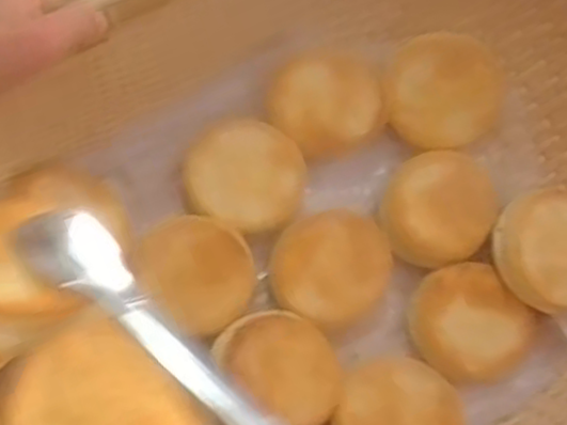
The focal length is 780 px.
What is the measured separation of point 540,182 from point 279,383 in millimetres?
302

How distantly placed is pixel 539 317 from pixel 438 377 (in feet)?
0.34

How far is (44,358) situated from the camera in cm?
40.7

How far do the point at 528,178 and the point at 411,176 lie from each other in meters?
0.11

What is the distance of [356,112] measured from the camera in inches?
26.35

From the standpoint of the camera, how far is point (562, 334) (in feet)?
2.20

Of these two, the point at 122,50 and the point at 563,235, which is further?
the point at 563,235

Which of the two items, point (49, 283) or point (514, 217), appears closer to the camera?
point (49, 283)

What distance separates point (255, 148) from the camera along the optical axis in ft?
2.13

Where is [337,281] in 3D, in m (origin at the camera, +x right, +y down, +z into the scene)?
(0.045, 0.057, 0.651)

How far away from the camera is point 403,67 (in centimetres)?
68.8

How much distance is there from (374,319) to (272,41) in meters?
0.27

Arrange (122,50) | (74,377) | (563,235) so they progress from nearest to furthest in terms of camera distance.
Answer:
1. (74,377)
2. (122,50)
3. (563,235)

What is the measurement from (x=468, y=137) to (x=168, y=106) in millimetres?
266

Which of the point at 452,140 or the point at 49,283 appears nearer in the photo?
the point at 49,283

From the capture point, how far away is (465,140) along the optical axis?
700mm

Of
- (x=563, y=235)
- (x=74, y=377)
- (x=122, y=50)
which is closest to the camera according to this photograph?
(x=74, y=377)

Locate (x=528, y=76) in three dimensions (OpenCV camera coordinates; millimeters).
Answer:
(218, -121, 697)

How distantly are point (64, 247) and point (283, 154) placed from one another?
0.26 meters

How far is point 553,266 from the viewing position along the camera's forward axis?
631mm

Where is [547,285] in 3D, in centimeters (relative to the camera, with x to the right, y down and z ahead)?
(21.3, 5.9, 63.4)

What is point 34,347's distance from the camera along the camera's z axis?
416mm

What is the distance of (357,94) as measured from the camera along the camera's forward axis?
666mm
